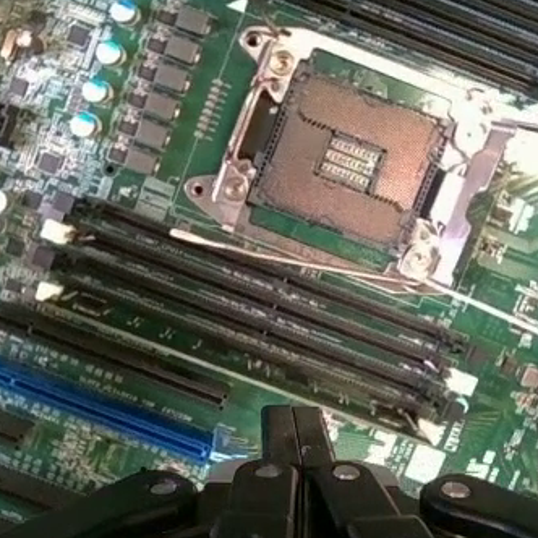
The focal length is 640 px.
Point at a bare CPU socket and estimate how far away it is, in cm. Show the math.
Pixel: (339, 157)
Edge pixels: (274, 134), (428, 189)
Size in the image = √((428 − 274)² + (189 − 134)²) = 164 px
Actual size ≈ 5.8 cm
Depth = focal length × actual size ÷ size in the image = 640 × 5.8 ÷ 164 = 22.6 cm
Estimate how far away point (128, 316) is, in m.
0.232
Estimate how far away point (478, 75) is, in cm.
22.1
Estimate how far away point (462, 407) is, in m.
0.215
